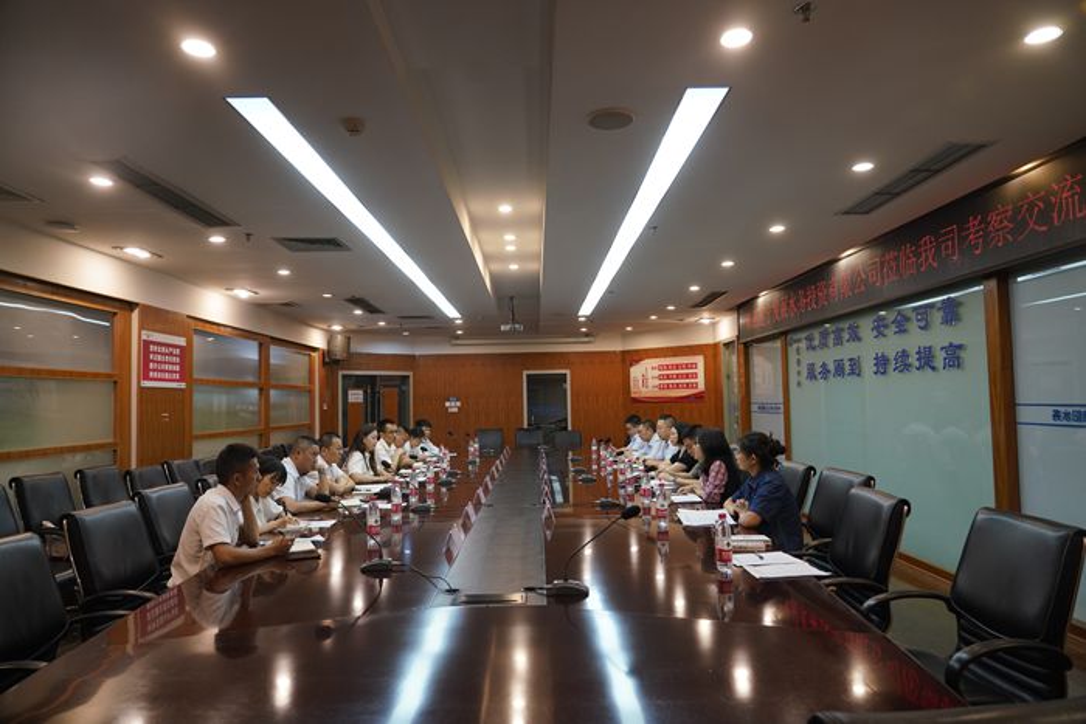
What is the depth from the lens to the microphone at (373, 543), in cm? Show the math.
Edge pixels: (358, 502), (381, 577)
Actual span across the line of sight: about 32.9 cm
Span in pixels = sqrt((381 - 358)^2 + (577 - 502)^2) = 78 px
Focal length: about 720 px
Depth = focal length * actual span / span in pixels = 720 * 32.9 / 78 = 303.7 cm
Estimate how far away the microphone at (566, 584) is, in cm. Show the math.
Edge pixels: (536, 594), (641, 507)
Actual span across the line of sight: about 49.1 cm
Span in pixels = sqrt((641 - 536)^2 + (594 - 507)^2) = 136 px
Depth = focal length * actual span / span in pixels = 720 * 49.1 / 136 = 259.9 cm
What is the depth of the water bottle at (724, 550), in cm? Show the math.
Edge pixels: (722, 510), (723, 581)
Actual span across the line of sight: about 28.5 cm
Span in pixels = sqrt((723 - 722)^2 + (581 - 510)^2) = 71 px
Depth = focal length * actual span / span in pixels = 720 * 28.5 / 71 = 289.0 cm
